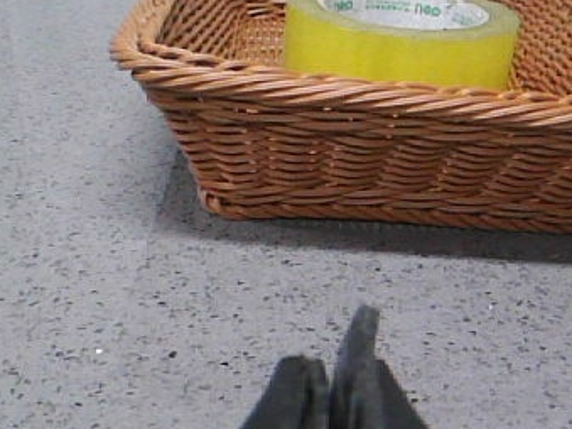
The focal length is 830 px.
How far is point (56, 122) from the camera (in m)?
0.391
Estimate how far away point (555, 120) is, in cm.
27.4
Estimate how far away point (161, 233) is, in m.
0.306
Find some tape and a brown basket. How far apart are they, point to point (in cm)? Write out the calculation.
Tape: pixel (402, 31), depth ~ 35.2 cm
Brown basket: pixel (441, 115), depth ~ 27.2 cm
Gap across the image ~ 4.7 cm
Depth gap = 35.2 - 27.2 = 8.0 cm
Total distance = sqrt(gap across the image**2 + depth gap**2) = sqrt(4.7**2 + 8.0**2) = 9.3 cm
